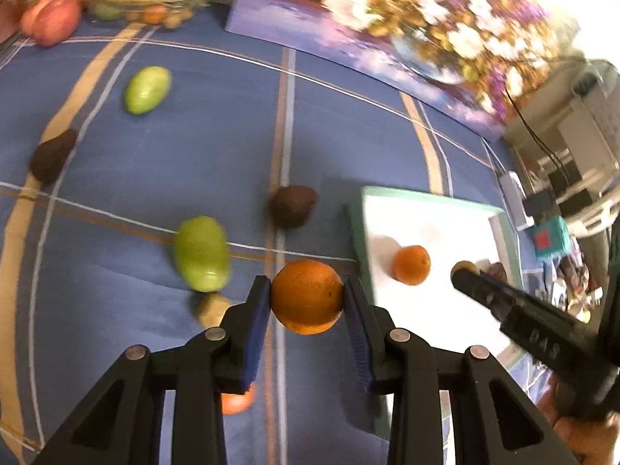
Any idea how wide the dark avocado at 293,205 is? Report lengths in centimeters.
3.9 centimeters
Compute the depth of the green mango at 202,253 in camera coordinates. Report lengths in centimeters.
15.6 centimeters
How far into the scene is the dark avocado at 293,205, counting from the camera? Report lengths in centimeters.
20.3 centimeters
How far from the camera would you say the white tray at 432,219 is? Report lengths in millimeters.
295 millimeters
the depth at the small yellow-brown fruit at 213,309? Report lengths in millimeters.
158 millimeters
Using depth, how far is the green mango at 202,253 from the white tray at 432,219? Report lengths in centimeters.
25.6 centimeters
